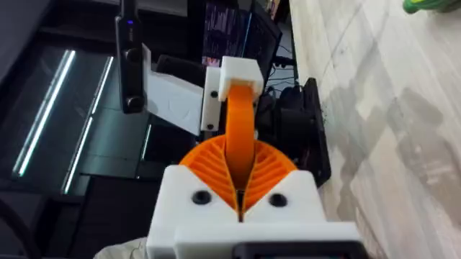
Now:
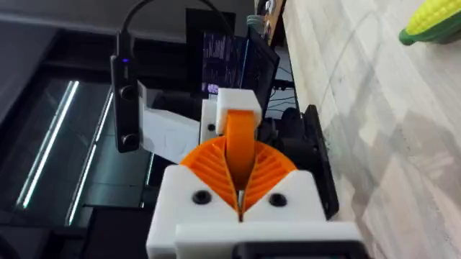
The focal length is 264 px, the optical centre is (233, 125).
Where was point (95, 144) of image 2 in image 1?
[91, 116]
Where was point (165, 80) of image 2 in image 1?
[164, 53]
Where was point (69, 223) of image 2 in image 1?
[66, 191]
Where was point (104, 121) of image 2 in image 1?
[100, 93]
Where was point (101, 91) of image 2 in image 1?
[98, 63]
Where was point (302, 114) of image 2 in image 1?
[301, 87]
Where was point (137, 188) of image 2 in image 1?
[133, 161]
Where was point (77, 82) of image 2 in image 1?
[73, 51]
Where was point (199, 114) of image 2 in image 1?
[203, 80]
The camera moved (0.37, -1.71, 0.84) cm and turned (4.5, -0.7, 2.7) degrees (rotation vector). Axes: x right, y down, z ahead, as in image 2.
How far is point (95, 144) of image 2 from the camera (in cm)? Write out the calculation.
Same point in image 1: (91, 116)
Lens distortion: small
Corrected for the turn = (91, 116) rotated by (-4.5, 0.7, -2.7) degrees = (95, 143)
Parallax in y = 143 − 144 = -1 px, too small to triangulate
Depth ≈ 288.9 cm
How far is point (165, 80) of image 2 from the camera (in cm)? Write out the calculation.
Same point in image 1: (164, 53)
Lens distortion: small
Corrected for the turn = (164, 53) rotated by (-4.5, 0.7, -2.7) degrees = (166, 78)
Parallax in y = 78 − 80 = -2 px, too small to triangulate
Depth ≈ 301.9 cm
